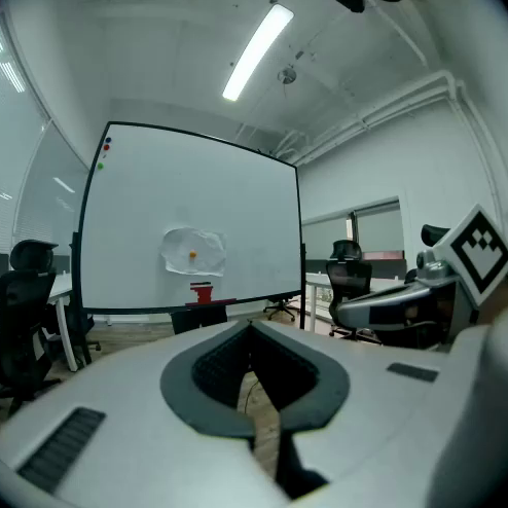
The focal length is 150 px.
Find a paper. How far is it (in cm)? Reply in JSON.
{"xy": [189, 251], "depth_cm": 67.7}
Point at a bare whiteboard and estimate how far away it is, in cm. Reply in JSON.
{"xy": [161, 179], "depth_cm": 63.6}
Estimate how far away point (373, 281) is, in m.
1.509
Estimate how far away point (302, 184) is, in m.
3.084
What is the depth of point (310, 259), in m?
2.956
